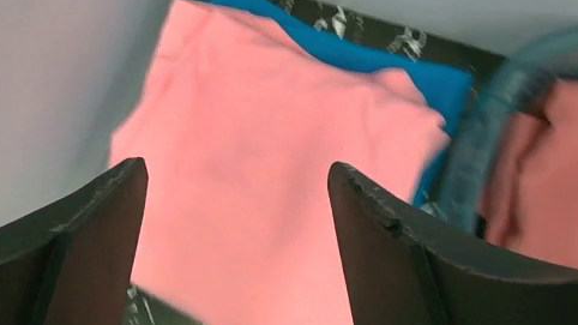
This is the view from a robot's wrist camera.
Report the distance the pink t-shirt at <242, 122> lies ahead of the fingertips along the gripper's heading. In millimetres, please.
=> 143 millimetres
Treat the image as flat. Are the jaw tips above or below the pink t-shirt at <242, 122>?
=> below
